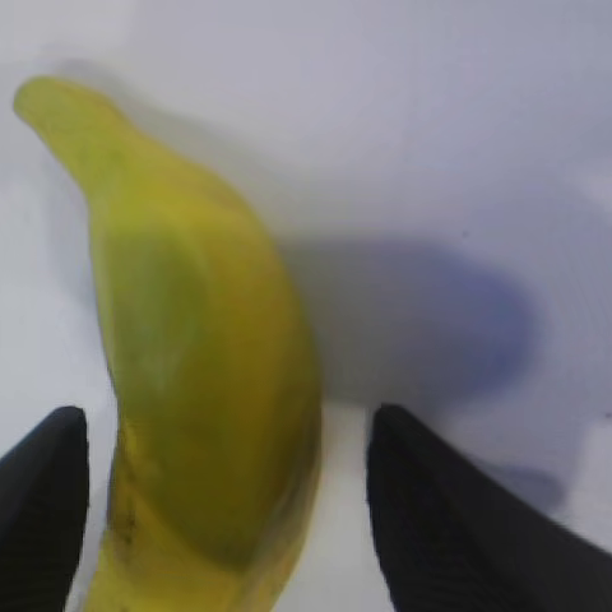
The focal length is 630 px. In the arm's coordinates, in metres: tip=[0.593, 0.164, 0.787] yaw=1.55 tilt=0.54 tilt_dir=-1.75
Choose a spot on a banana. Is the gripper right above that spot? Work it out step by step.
Banana: pixel (193, 383)
Going straight down, the gripper lands at: (230, 449)
Gap right in the picture ≈ 0.004 m
Gap up in the picture ≈ 0.022 m
Picture right, in the arm's axes = (cos(yaw), sin(yaw)) = (cos(1.55), sin(1.55)) = (0.021, 1.000)
Picture up, in the arm's axes = (-sin(yaw), cos(yaw)) = (-1.000, 0.021)
Move = gap right × picture right + gap up × picture up = 0.004 × (0.021, 1.000) + 0.022 × (-1.000, 0.021) = (-0.022, 0.004) m
Goal = tip + move = (0.593, 0.164) + (-0.022, 0.004) = (0.571, 0.168) m
Distance to move = √((-0.022)² + 0.004²) = 0.022 m
Lined up (within 0.02 m)? 0.022 ≥ 0.02, so no
